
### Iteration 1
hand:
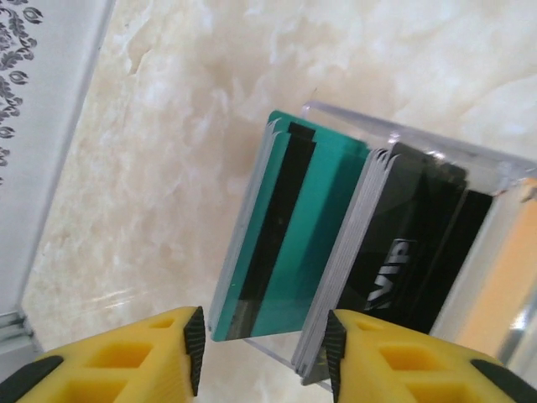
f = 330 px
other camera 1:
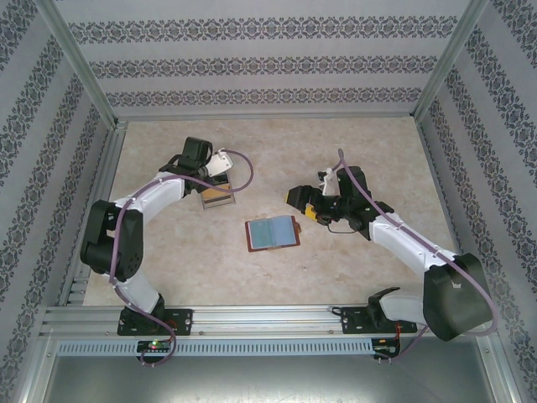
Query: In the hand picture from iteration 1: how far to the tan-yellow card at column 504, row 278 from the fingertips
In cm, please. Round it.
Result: 8 cm away.
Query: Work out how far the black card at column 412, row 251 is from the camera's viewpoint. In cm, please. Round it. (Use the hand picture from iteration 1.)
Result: 12 cm from the camera.

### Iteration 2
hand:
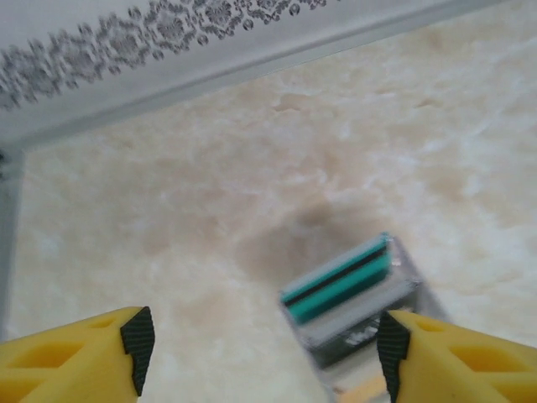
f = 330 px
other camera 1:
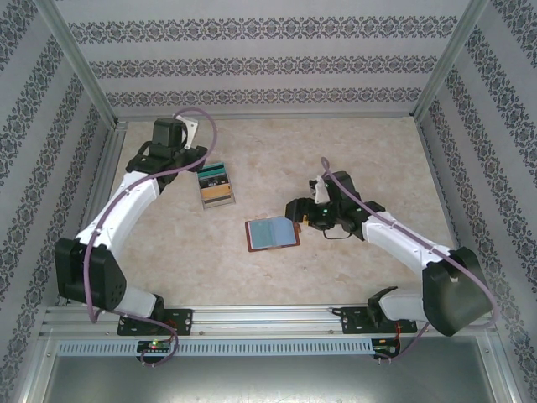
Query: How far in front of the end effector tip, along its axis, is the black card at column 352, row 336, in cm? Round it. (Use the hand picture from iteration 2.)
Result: Roughly 10 cm ahead of the tips.
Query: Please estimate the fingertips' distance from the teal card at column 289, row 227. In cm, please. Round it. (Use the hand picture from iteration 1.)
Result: The fingertips are 4 cm from the teal card at column 289, row 227.
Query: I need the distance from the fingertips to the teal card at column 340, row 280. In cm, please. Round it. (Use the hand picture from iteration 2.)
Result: Estimated at 16 cm.
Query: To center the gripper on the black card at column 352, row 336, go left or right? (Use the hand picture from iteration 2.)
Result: Right!
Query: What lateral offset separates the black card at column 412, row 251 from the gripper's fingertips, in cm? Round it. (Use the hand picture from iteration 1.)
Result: Probably 5 cm right.
